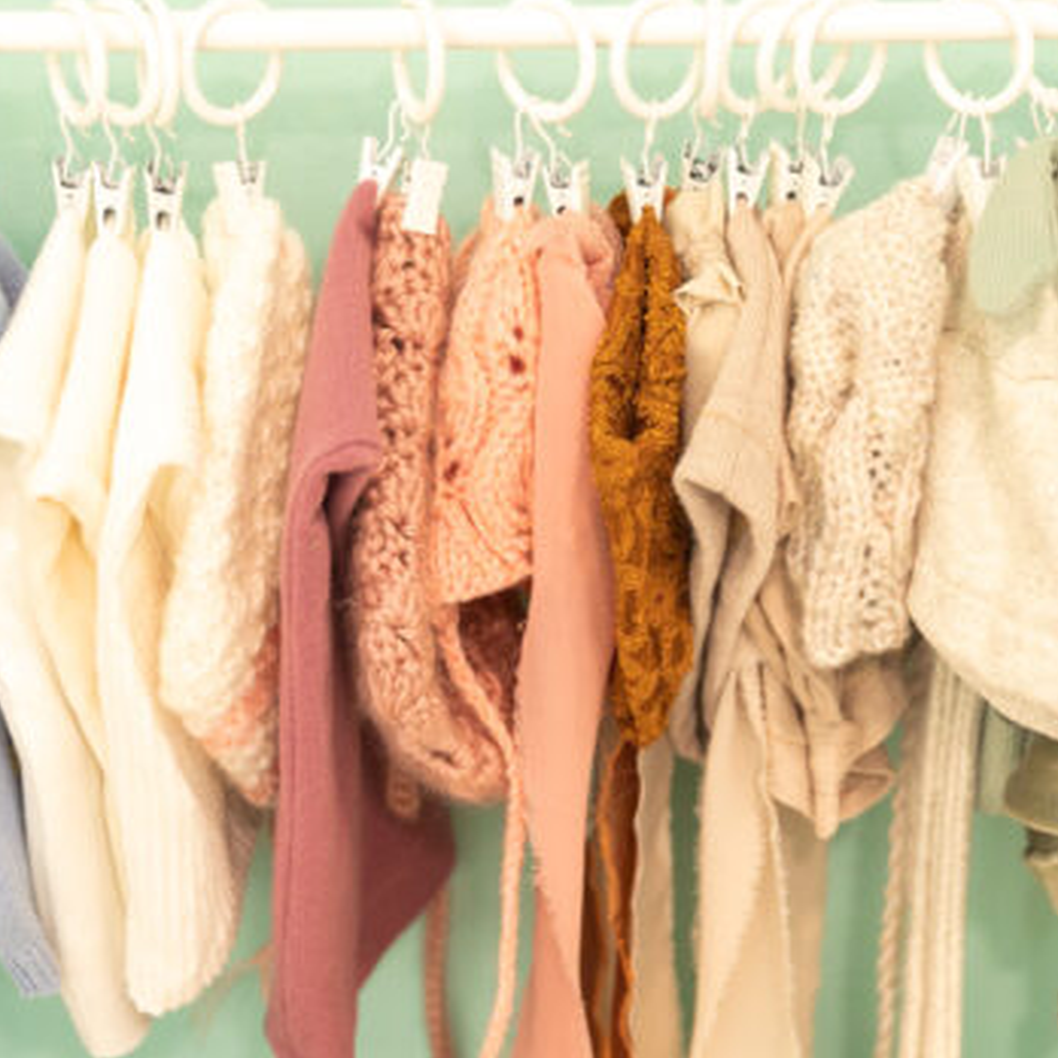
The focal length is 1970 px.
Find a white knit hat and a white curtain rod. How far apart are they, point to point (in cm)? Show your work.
White knit hat: at (864, 418), depth ≈ 65.8 cm
White curtain rod: at (892, 19), depth ≈ 66.9 cm
Gap across the image ≈ 13.6 cm
Depth gap = 66.9 - 65.8 = 1.1 cm
Distance = √(gap across the image² + depth gap²) = √(13.6² + 1.1²) = 13.6 cm
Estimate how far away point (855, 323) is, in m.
0.67
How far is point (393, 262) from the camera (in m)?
0.68
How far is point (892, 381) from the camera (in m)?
0.66
